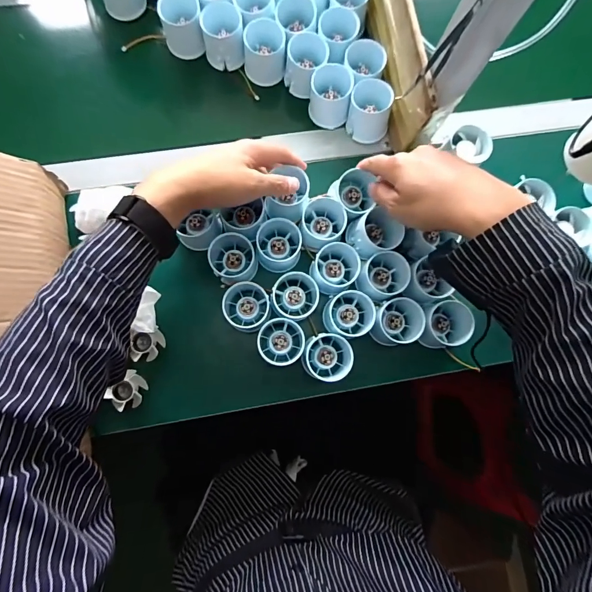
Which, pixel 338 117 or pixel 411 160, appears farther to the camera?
pixel 338 117

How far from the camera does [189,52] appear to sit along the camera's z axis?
1.644 ft

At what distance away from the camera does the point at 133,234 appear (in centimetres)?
29.2

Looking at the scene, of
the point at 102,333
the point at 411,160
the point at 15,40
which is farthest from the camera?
the point at 15,40

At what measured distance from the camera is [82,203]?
1.345ft

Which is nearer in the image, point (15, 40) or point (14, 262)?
point (14, 262)

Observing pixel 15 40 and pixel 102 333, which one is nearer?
pixel 102 333

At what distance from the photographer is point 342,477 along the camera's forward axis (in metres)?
0.56

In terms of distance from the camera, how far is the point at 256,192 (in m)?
0.36

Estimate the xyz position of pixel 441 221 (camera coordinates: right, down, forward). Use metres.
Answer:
(0.124, -0.063, 0.308)

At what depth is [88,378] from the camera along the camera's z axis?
0.868 feet

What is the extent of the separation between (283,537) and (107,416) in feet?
0.88

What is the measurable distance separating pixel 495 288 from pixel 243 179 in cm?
24.2

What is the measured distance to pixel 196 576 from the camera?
497 millimetres

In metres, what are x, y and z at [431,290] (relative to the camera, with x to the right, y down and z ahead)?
(0.168, -0.007, 0.449)

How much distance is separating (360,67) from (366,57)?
14 mm

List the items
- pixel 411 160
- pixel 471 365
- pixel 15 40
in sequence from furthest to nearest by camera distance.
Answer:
pixel 15 40
pixel 471 365
pixel 411 160

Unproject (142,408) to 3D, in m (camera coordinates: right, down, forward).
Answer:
(-0.181, 0.133, 0.425)

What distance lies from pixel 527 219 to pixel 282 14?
411mm

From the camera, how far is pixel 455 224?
300mm

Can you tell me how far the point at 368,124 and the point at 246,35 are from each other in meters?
0.19

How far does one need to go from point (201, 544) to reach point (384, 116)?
641mm

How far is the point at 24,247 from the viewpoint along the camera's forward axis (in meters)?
0.37
